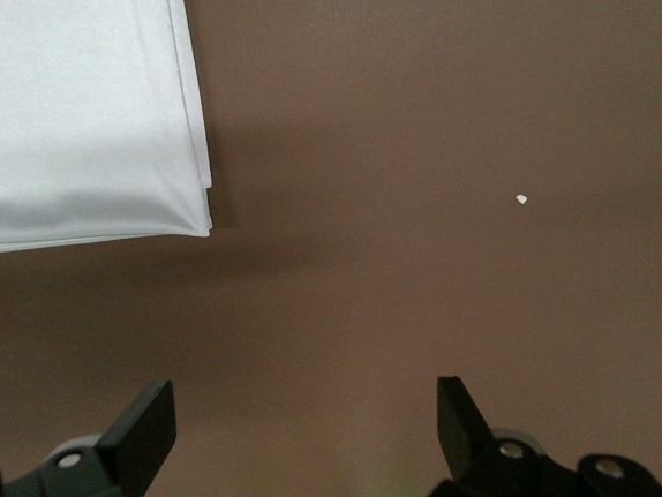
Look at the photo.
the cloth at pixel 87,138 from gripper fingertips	0.30 m.
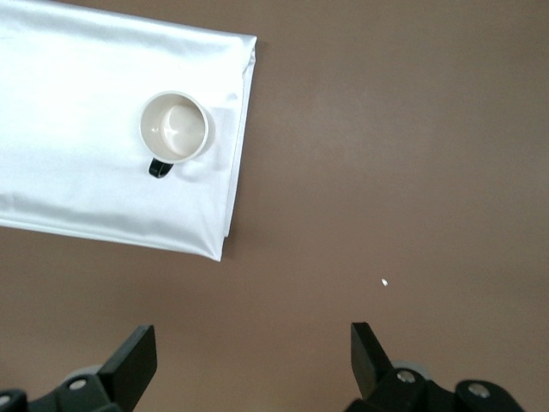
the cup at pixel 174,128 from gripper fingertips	0.43 m.
